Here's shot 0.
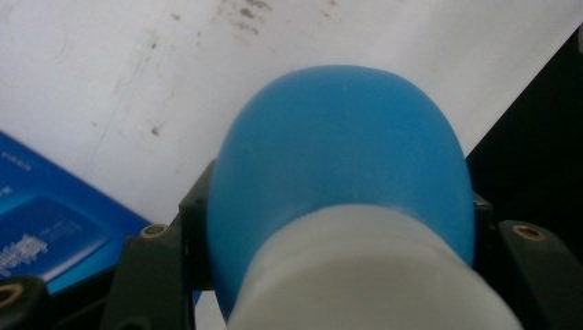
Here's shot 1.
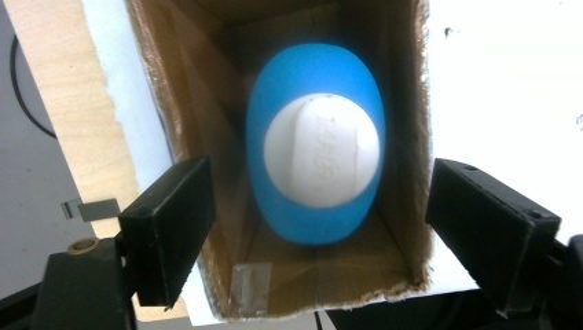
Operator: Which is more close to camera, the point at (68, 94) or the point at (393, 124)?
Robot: The point at (393, 124)
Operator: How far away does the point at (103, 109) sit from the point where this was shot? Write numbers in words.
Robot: Thirty centimetres
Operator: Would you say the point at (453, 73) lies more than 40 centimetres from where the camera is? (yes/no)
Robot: No
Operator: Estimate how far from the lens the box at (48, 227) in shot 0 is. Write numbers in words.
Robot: Twenty-three centimetres
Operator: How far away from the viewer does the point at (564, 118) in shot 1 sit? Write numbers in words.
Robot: Twenty-six centimetres
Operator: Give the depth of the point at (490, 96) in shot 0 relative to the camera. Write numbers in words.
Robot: Twenty-seven centimetres
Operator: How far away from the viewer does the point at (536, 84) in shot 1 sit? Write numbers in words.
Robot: Twenty-six centimetres
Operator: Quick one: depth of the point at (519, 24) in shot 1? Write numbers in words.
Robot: Twenty-five centimetres
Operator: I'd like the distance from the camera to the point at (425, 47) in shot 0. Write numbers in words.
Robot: Twenty-six centimetres
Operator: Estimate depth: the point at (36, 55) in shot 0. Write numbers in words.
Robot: Twenty-six centimetres
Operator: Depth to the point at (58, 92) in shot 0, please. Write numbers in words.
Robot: Twenty-seven centimetres
